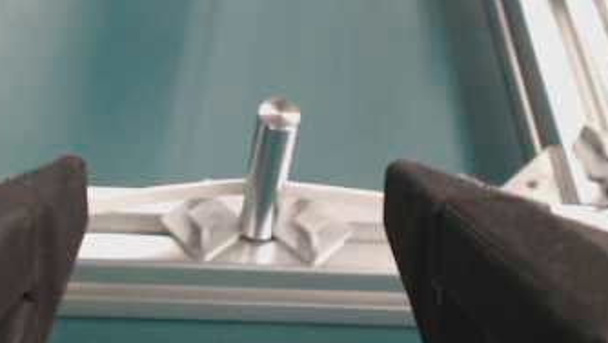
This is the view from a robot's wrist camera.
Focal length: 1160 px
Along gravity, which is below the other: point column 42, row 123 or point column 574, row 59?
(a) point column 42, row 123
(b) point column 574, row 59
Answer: (a)
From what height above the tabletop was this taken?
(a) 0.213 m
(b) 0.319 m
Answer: (b)
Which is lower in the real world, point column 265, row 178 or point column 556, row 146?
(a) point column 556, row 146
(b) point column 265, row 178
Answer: (a)
